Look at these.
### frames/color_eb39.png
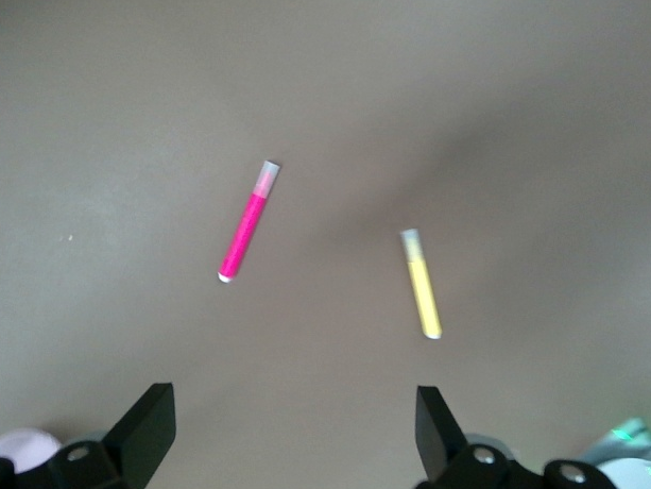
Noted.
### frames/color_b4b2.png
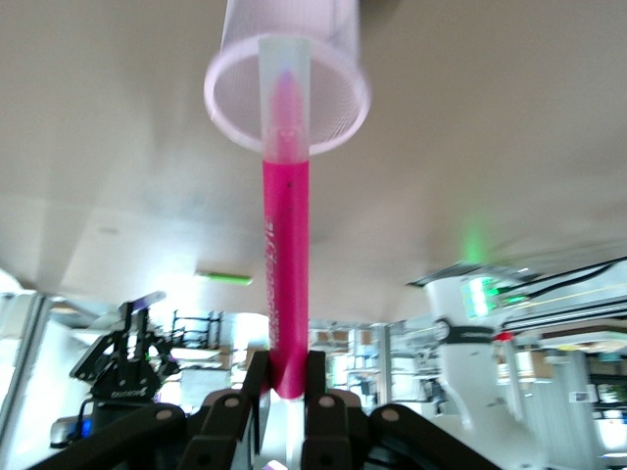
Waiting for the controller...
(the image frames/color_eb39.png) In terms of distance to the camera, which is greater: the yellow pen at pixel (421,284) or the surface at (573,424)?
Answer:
The surface at (573,424).
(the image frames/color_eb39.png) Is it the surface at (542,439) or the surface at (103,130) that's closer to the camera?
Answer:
The surface at (103,130).
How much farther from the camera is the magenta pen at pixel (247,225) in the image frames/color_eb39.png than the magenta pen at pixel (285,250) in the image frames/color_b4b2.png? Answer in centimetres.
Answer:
29.5 centimetres.
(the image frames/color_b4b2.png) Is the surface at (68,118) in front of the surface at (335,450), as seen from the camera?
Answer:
No.
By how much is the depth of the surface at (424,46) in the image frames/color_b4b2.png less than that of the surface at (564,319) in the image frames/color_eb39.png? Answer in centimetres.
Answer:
22.0 centimetres.
